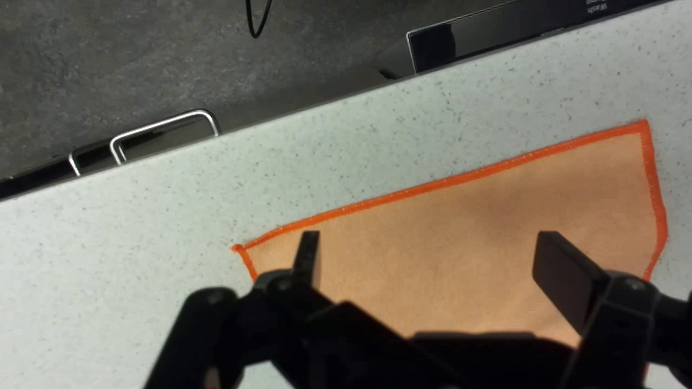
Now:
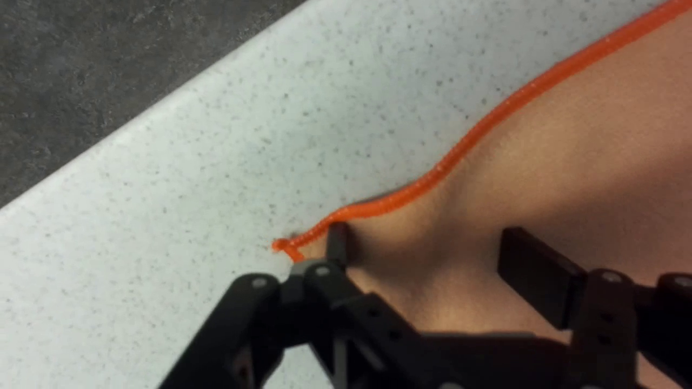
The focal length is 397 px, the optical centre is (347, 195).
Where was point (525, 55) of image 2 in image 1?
[385, 169]
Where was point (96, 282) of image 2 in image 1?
[108, 240]
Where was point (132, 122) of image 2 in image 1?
[161, 151]
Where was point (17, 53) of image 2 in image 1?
out of view
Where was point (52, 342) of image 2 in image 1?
[63, 273]
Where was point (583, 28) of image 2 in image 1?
[414, 163]
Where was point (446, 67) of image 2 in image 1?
[345, 165]
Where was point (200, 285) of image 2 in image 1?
[178, 254]
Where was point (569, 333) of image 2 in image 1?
on the gripper
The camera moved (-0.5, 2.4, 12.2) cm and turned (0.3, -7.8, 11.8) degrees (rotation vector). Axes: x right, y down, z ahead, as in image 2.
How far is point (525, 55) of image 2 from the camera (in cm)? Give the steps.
Match in image 1: (385, 169)
Lens distortion: small
Without the rotation = (385, 169) rotated by (-0.3, 7.8, -11.8) degrees = (434, 158)
Disparity in y = 158 - 55 = 103 px
Pixels from centre = 158 - 195 = -37 px
Depth = (focal length * move down - pixels from centre * move ahead) / disparity = (397 * 2.4 - (-37) * 12.2) / 103 = (952.8 - (-451.4)) / 103 = 1404.2 / 103 = 13.6 cm
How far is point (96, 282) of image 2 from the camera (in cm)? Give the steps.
Match in image 1: (108, 240)
Lens distortion: small
Without the rotation = (108, 240) rotated by (-0.3, 7.8, -11.8) degrees = (189, 279)
Disparity in x = 189 - 96 = 93 px
Pixels from centre = 189 - 347 = -158 px
Depth = (focal length * move right - pixels from centre * move ahead) / disparity = (397 * (-0.5) - (-158) * 12.2) / 93 = (-198.5 - (-1927.6)) / 93 = 1729.1 / 93 = 18.6 cm
